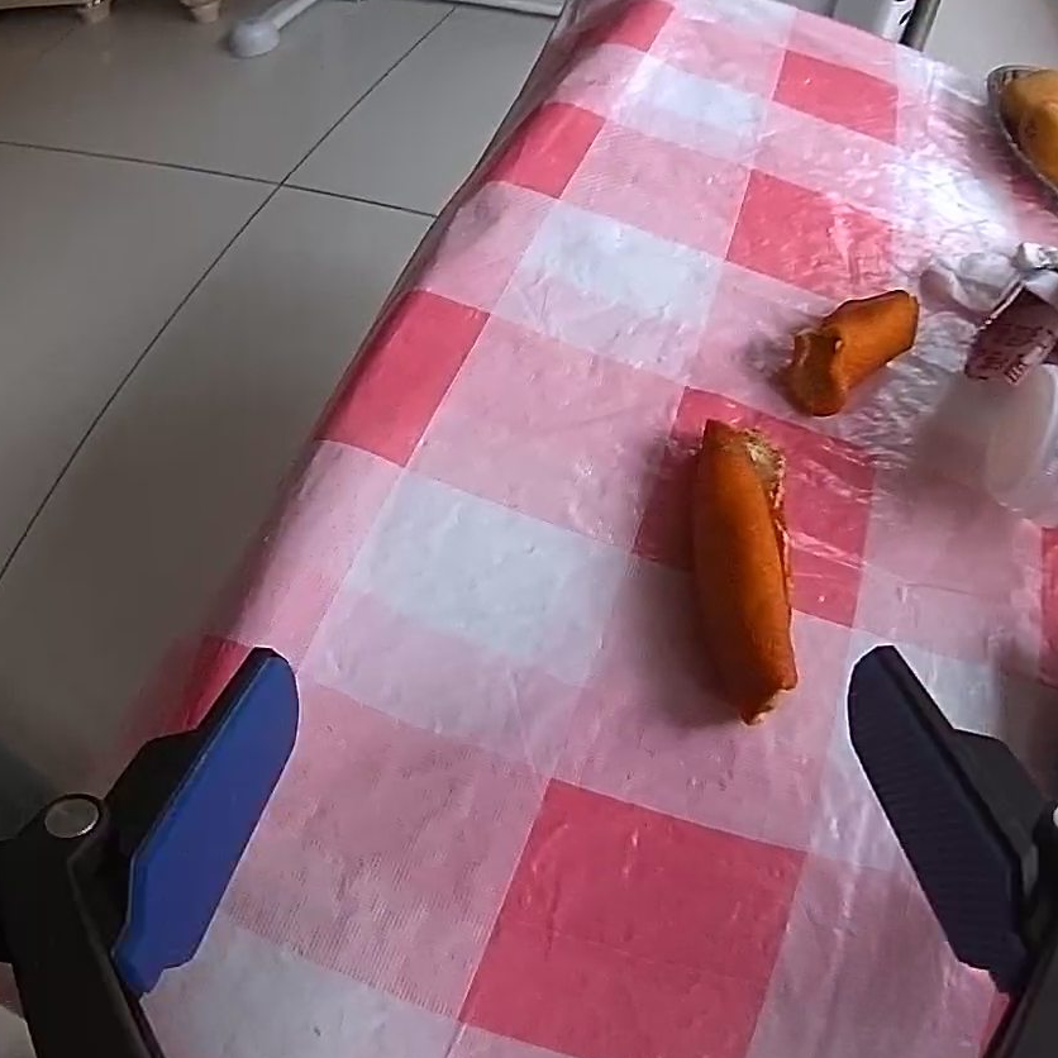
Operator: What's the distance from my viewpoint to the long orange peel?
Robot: 16.1 centimeters
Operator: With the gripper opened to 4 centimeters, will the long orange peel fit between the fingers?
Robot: yep
